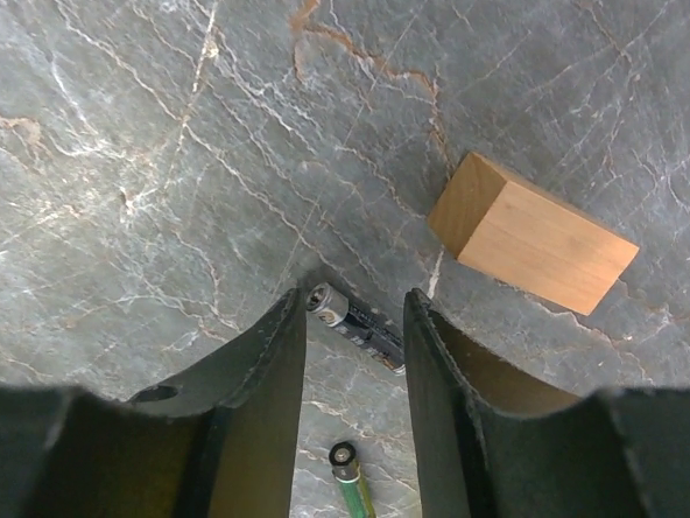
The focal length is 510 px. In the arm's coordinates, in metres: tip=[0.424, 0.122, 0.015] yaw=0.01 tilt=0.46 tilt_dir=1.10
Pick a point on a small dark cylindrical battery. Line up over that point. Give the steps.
Small dark cylindrical battery: pixel (336, 310)
Where the gripper would land: (350, 286)
Offset right in the image: about -0.006 m
Offset up in the image: about -0.003 m
Image right, in the arm's axes = (cos(yaw), sin(yaw)) = (cos(0.01), sin(0.01)) = (1.000, 0.010)
Image up, in the arm's axes = (-sin(yaw), cos(yaw)) = (-0.010, 1.000)
Move = offset right * image right + offset up * image up = -0.006 * (1.000, 0.010) + (-0.003) * (-0.010, 1.000) = (-0.006, -0.003) m
New position = tip + move = (0.424, 0.122) + (-0.006, -0.003) = (0.418, 0.119) m
Distance to move = sqrt((-0.006)^2 + (-0.003)^2) = 0.007 m
Lined up already (within 0.02 m)? 0.007 < 0.02, so yes
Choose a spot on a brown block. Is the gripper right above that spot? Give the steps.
Brown block: pixel (512, 231)
Where the gripper would land: (350, 286)
Offset right in the image: about 0.037 m
Offset up in the image: about 0.027 m
Image right, in the arm's axes = (cos(yaw), sin(yaw)) = (cos(0.01), sin(0.01)) = (1.000, 0.010)
Image up, in the arm's axes = (-sin(yaw), cos(yaw)) = (-0.010, 1.000)
Move = offset right * image right + offset up * image up = 0.037 * (1.000, 0.010) + 0.027 * (-0.010, 1.000) = (0.037, 0.027) m
New position = tip + move = (0.424, 0.122) + (0.037, 0.027) = (0.461, 0.149) m
Distance to move = sqrt(0.037^2 + 0.027^2) = 0.046 m
Lined up (within 0.02 m)? 0.046 >= 0.02, so no
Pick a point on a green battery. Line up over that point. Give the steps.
Green battery: pixel (343, 460)
Where the gripper would land: (350, 286)
Offset right in the image: about -0.004 m
Offset up in the image: about -0.073 m
Image right, in the arm's axes = (cos(yaw), sin(yaw)) = (cos(0.01), sin(0.01)) = (1.000, 0.010)
Image up, in the arm's axes = (-sin(yaw), cos(yaw)) = (-0.010, 1.000)
Move = offset right * image right + offset up * image up = -0.004 * (1.000, 0.010) + (-0.073) * (-0.010, 1.000) = (-0.003, -0.073) m
New position = tip + move = (0.424, 0.122) + (-0.003, -0.073) = (0.421, 0.049) m
Distance to move = sqrt((-0.003)^2 + (-0.073)^2) = 0.073 m
Lined up already (within 0.02 m)? 0.073 >= 0.02, so no
